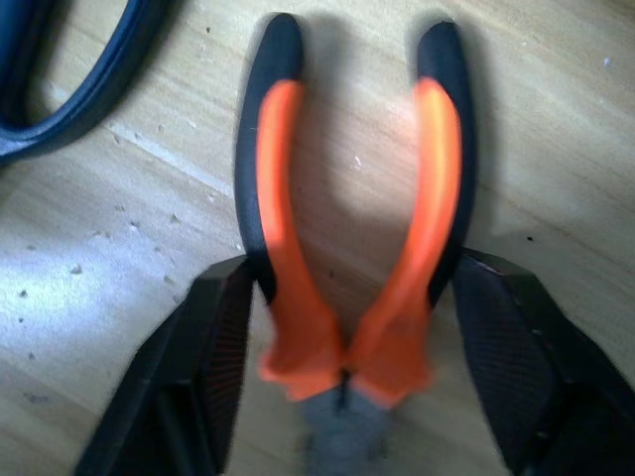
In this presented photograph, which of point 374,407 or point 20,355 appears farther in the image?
point 20,355

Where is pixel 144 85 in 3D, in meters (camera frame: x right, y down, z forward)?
(-0.047, -0.042, 0.107)

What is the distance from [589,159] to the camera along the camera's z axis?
0.334ft

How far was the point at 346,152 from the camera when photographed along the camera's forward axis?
0.344ft

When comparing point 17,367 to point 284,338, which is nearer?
point 284,338

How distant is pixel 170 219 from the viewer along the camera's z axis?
11.1 cm

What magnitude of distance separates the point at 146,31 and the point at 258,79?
3.8 centimetres

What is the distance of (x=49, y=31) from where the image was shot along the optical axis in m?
0.106

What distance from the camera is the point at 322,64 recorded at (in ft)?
0.342

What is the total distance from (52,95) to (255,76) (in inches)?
2.45

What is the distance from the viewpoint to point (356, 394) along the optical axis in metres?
0.094

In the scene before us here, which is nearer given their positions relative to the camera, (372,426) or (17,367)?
(372,426)

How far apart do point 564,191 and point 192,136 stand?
0.103 metres

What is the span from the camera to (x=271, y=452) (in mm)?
109

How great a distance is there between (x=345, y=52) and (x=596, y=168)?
0.243 feet

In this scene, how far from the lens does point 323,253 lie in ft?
0.353

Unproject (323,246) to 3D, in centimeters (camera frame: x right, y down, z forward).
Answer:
(0.3, 0.3, 10.7)

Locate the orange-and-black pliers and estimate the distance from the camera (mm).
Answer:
(302, 332), 93 mm
